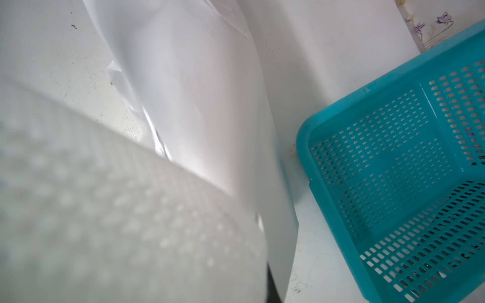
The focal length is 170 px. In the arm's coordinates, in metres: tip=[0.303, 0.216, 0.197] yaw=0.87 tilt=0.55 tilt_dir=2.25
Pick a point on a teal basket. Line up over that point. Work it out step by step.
Teal basket: at (391, 148)
Going straight down, the gripper lands at: (232, 192)
Offset right in the picture: about 0.297 m
Offset up in the picture: about 0.073 m
Picture right, in the arm's axes = (cos(yaw), sin(yaw)) = (cos(0.87), sin(0.87)) = (0.645, 0.764)
Picture up, in the arm's axes = (-sin(yaw), cos(yaw)) = (-0.764, 0.645)
Move = offset right * picture right + offset up * picture up = 0.297 * (0.645, 0.764) + 0.073 * (-0.764, 0.645) = (0.136, 0.274) m
New position = tip + move = (0.303, 0.216) + (0.136, 0.274) = (0.439, 0.490) m
Distance to move = sqrt(0.136^2 + 0.274^2) = 0.306 m
Lined up already (within 0.02 m)? 0.306 >= 0.02, so no
